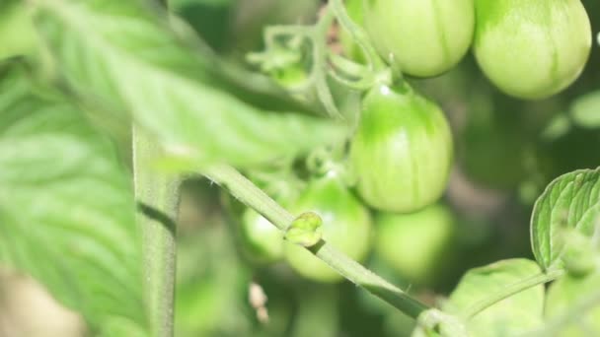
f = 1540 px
So how far away from us is the green tomato @ (401, 151) in this picture, in inches? Digits only. 19.0
How wide should I open the fingers to get around the green tomato @ (401, 151), in inches? Digits only. 1.3
Estimate the distance from the camera to the tomato stem @ (320, 248). Measure in inches. Digits only. 16.9
